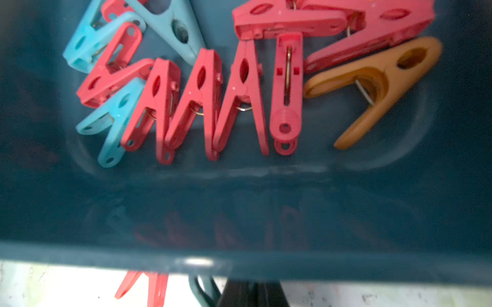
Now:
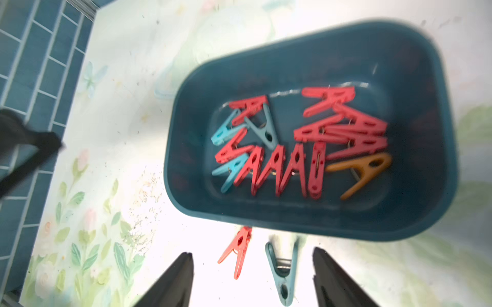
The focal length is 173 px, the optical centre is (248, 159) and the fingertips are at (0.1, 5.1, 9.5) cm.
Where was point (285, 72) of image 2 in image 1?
out of view
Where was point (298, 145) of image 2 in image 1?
[244, 44]
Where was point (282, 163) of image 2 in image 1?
[215, 88]
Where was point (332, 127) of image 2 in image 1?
out of view
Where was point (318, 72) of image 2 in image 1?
out of view
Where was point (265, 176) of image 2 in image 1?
[184, 123]
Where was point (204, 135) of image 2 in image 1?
[53, 53]
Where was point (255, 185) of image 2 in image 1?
[164, 142]
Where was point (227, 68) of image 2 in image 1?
out of view
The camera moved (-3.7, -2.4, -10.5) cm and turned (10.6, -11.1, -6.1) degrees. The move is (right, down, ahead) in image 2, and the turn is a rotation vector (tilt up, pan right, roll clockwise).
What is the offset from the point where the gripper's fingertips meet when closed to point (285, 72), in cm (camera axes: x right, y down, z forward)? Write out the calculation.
Match in image 1: out of view, so can't triangulate
Estimated depth ≈ 19.8 cm
Right of the camera ≈ 4.3 cm
Down from the camera ≈ -9.3 cm
Offset = (right, down, depth) - fingertips = (4.3, -9.3, 19.8) - (0.1, 5.1, 9.5) = (4.2, -14.4, 10.3) cm
If I closed now, would that point be between the fingertips? no
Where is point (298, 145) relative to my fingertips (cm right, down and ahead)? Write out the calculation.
Match in image 1: (244, 44)
Lens distortion: small
Without the rotation = (244, 44) rotated by (-10.6, 11.1, 6.1) degrees = (286, 86)
Disparity in y = 86 - 145 = -59 px
Pixels from centre = 86 - 159 = -73 px
Depth = (focal length · move down - pixels from centre · move ahead) / disparity = (173 · (-2.4) - (-73) · (-10.5)) / (-59) = (-415.2 - 766.5) / (-59) = -1181.7 / (-59) = 20.0 cm
Right of the camera = (x - centre x) · depth / focal length = (298 - 248) · 20.0 / 173 = 5.8 cm
Down from the camera = (y - centre y) · depth / focal length = (145 - 159) · 20.0 / 173 = -1.6 cm
Offset = (right, down, depth) - fingertips = (5.8, -1.6, 20.0) - (0.1, 5.1, 9.5) = (5.7, -6.7, 10.5) cm
If I closed now, would that point be between the fingertips? no
